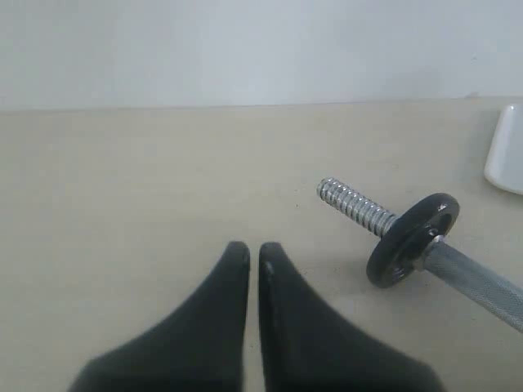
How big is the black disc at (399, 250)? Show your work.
Real size ≈ 9.2 cm
Opposite edges: (371, 281), (450, 195)
Size in pixels = √((450 - 371)² + (281 - 195)²) = 117 px
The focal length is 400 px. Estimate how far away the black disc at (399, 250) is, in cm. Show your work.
Distance = focal length · real size / size in pixels = 400 · 9.2 / 117 = 31.5 cm
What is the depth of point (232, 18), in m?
0.605
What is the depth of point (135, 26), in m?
0.616
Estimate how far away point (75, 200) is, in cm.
47.1
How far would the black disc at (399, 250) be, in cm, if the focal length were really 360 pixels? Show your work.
Distance = focal length · real size / size in pixels = 360 · 9.2 / 117 = 28.3 cm
